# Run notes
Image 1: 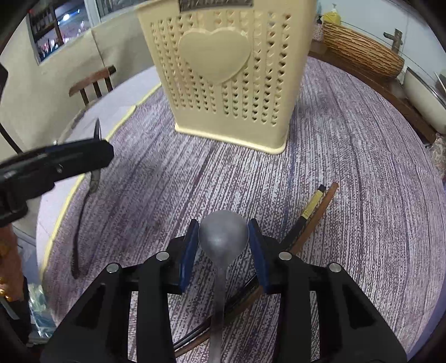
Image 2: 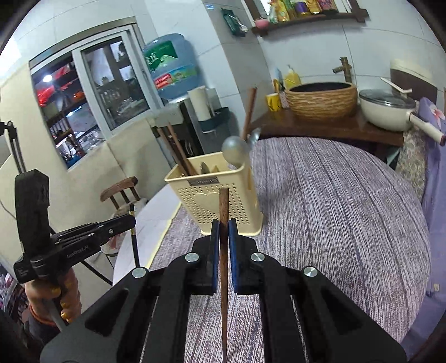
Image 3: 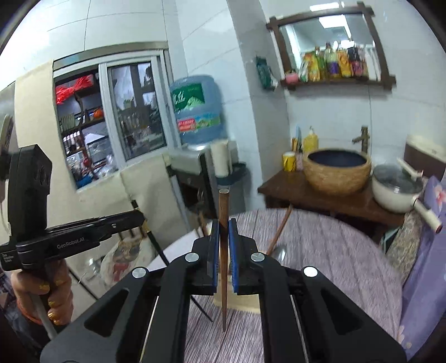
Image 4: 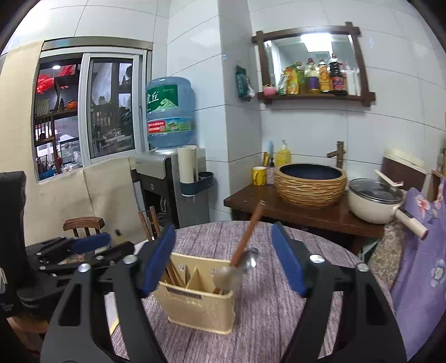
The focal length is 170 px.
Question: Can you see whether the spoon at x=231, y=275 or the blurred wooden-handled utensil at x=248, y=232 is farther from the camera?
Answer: the blurred wooden-handled utensil

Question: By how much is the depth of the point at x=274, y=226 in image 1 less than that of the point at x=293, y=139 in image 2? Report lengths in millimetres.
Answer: 451mm

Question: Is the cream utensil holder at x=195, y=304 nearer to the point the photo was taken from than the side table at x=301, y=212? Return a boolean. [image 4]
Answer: true

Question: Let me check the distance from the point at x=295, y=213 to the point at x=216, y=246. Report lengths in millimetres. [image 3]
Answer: 632mm

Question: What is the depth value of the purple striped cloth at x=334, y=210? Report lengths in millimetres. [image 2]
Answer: 290mm

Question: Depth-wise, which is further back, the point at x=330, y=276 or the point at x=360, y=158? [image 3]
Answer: the point at x=360, y=158

